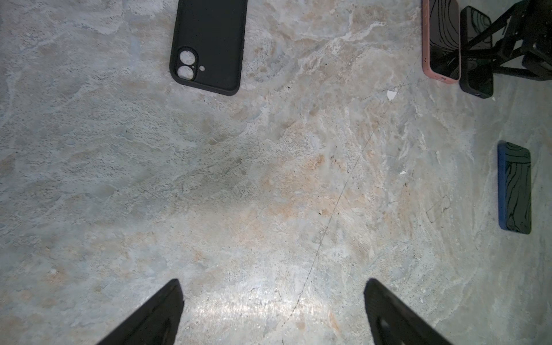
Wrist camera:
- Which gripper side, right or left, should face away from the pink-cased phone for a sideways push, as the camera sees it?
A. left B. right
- A
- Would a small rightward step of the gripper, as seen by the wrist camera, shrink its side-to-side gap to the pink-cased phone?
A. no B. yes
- B
